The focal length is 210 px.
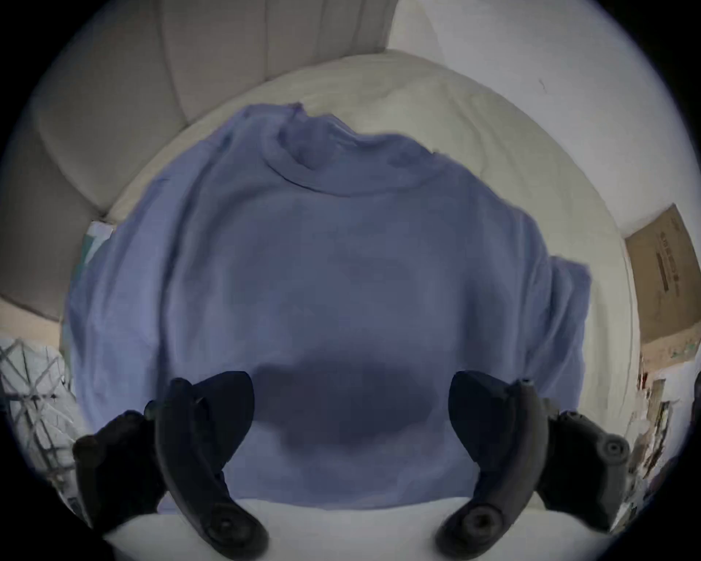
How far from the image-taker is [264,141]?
14.6 cm

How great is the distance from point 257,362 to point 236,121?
22.5 cm

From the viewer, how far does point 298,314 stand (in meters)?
0.116

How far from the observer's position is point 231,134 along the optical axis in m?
0.145

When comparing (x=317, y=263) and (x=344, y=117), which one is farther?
(x=344, y=117)

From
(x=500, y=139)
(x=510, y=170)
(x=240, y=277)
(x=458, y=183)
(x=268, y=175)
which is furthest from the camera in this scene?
(x=500, y=139)

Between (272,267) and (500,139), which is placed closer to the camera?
(272,267)

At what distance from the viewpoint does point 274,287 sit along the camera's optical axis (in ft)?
0.386

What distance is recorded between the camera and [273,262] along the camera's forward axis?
0.398ft

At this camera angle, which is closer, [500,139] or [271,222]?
[271,222]

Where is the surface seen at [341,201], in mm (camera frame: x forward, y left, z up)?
(142, 7, 58)

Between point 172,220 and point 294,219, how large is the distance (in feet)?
0.328

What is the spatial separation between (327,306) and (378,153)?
5.30 inches

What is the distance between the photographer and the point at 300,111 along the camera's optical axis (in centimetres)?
16.9

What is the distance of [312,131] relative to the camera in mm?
155

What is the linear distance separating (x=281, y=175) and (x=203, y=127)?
14.9 cm

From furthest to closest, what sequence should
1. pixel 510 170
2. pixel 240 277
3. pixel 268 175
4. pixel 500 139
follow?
pixel 500 139, pixel 510 170, pixel 268 175, pixel 240 277

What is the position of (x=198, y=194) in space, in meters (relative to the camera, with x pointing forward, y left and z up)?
(0.124, 0.119, 0.068)

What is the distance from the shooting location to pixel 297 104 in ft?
0.576

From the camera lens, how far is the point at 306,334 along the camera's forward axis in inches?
4.48

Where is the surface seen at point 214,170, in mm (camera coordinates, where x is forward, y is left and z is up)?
(133, 115, 94)

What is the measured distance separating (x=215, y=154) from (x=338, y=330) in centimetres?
18.3

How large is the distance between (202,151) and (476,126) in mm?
354
